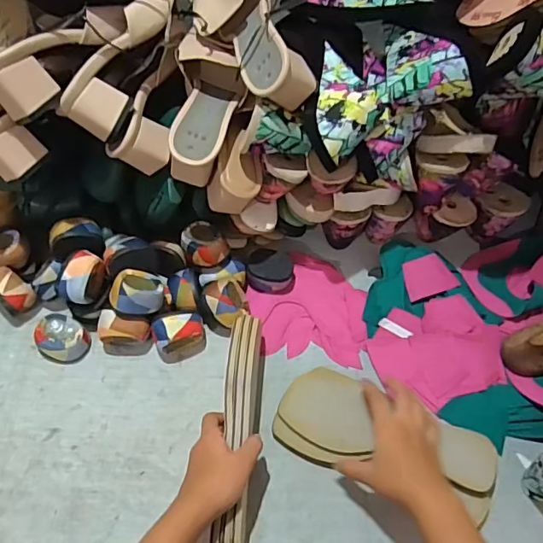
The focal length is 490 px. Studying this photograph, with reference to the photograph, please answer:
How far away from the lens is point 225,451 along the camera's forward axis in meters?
0.47

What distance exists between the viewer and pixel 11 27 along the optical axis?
55.4 centimetres

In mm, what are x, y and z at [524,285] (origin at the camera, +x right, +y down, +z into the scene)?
(348, 19, 671)

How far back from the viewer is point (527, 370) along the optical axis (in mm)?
603

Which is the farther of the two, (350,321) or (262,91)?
(350,321)

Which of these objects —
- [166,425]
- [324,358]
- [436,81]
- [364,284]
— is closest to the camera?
[436,81]

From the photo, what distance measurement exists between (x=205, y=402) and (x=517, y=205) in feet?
1.63

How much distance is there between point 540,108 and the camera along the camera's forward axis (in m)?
0.62

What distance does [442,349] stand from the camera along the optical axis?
619mm

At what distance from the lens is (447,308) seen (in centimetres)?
63.8

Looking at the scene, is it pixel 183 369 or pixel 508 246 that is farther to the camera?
pixel 508 246

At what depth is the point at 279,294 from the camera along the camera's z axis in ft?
2.18

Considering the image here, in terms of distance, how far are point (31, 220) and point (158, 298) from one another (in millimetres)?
201

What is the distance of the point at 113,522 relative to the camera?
1.661ft

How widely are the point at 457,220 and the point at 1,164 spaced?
552 mm

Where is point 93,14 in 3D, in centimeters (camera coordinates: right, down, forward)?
(-18.4, -26.5, 50.5)

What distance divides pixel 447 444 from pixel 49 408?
18.13 inches

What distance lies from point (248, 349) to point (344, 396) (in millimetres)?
147

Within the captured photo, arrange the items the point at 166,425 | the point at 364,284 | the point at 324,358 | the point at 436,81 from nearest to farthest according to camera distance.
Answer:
the point at 436,81
the point at 166,425
the point at 324,358
the point at 364,284

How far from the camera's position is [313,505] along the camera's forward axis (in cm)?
52.5

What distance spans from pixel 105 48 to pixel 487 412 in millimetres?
596

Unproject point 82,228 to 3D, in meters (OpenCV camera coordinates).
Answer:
(-0.235, -0.054, 0.606)
